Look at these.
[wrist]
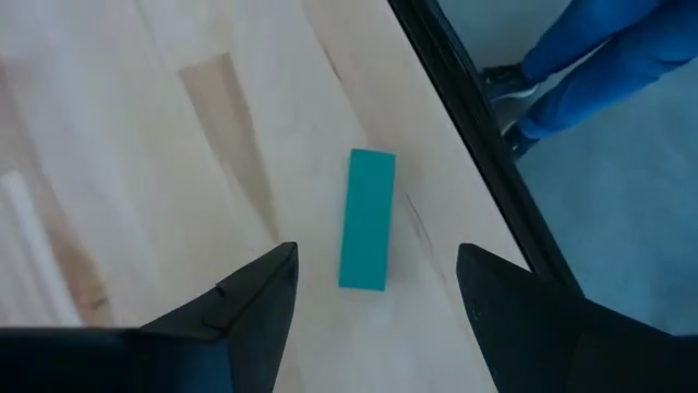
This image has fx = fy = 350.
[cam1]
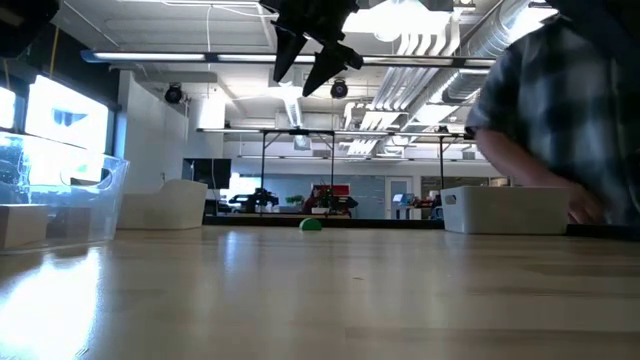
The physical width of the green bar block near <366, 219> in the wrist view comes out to 2.5 cm.
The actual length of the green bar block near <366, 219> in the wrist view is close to 7.4 cm.
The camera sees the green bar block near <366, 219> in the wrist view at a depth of 18.7 cm.
